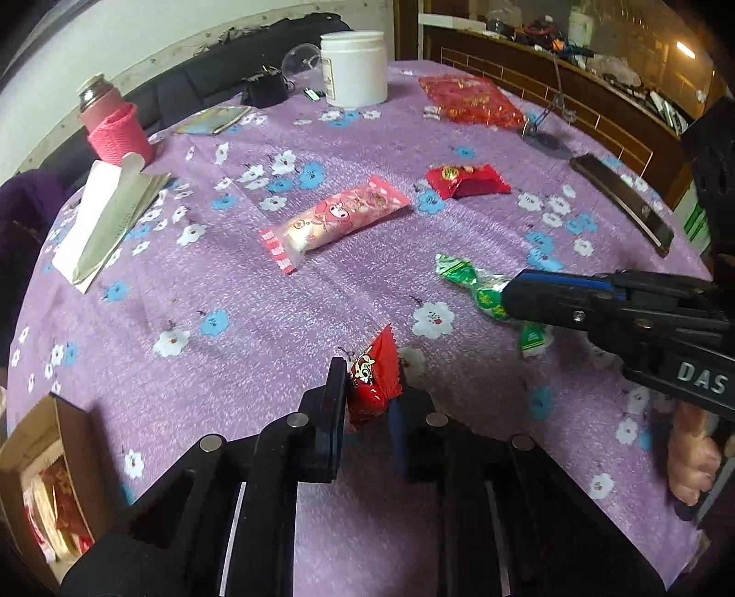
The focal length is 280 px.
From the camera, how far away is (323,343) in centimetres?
14.9

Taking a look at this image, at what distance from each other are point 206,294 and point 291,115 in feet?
0.93

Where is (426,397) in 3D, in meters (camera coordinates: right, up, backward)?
(0.021, -0.033, -0.091)

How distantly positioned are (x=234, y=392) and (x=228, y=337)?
0.03m

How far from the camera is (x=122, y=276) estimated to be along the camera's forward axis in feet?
0.59

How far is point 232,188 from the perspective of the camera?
0.22 meters

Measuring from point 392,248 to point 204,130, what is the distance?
354 mm

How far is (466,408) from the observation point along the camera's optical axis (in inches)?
4.98

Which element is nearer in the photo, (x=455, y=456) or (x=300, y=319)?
(x=455, y=456)

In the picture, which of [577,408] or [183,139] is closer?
[577,408]

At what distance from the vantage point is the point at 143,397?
0.13m

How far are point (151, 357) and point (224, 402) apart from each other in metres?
0.07

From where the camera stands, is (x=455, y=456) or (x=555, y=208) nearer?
(x=455, y=456)

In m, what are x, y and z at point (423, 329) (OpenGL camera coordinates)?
(0.032, -0.016, -0.150)

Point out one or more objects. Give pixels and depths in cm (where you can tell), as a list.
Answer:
- white jar (354,67): 25.7 cm
- pink-sleeved flask (115,128)
- tissue pack (108,216)
- purple flowered tablecloth (275,322): 15.6 cm
- red snack pack (466,180): 19.2 cm
- dark phone (619,202)

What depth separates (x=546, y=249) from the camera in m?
0.18

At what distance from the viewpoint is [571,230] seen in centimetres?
18.6

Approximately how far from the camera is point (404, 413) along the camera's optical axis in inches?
3.30
